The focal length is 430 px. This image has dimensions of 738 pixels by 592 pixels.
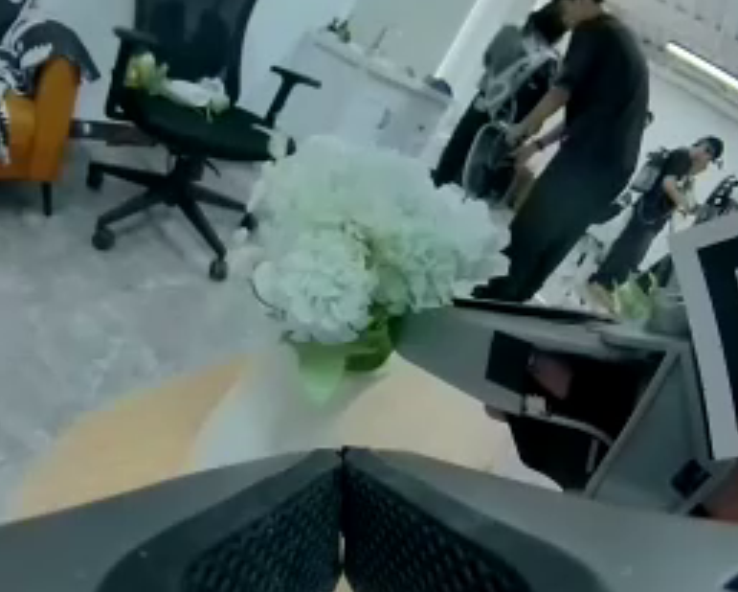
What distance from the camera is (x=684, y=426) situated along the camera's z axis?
118 mm

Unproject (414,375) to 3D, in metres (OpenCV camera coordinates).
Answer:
(0.070, 0.122, 0.672)

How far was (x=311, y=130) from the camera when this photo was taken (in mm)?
2152

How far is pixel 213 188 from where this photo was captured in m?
1.822

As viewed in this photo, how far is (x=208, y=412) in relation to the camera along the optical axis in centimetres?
44.2

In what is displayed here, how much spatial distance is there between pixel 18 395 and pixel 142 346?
1.056ft

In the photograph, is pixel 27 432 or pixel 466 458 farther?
pixel 27 432

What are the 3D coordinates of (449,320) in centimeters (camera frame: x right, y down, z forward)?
(3.5, 1.1, 19.0)

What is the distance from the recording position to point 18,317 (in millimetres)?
857

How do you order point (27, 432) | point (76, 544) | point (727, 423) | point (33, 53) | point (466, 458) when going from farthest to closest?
point (33, 53) > point (27, 432) > point (466, 458) > point (727, 423) > point (76, 544)

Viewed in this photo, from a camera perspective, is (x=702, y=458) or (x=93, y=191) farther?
(x=93, y=191)

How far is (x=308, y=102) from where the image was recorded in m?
2.128

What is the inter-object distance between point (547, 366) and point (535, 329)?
16mm

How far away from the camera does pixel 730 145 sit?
4.057m

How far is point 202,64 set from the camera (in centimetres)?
136.1

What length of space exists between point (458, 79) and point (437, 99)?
1.216m

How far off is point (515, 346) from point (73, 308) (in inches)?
44.60
